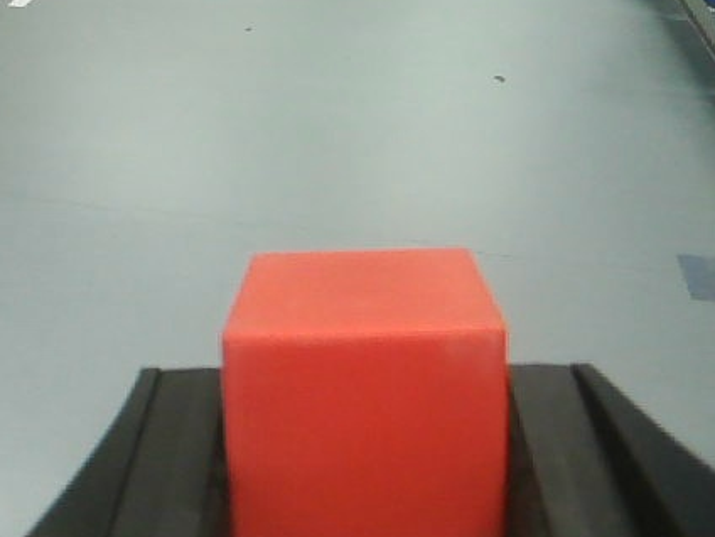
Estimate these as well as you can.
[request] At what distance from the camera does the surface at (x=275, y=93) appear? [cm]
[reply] 208.6 cm
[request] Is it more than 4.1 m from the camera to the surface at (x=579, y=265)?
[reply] No
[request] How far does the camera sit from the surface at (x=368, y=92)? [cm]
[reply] 211.8 cm
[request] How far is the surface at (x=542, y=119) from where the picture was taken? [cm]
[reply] 206.3 cm
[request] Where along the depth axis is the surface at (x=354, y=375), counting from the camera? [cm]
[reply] 10.3 cm
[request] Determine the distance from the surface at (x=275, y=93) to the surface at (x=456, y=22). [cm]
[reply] 69.5 cm
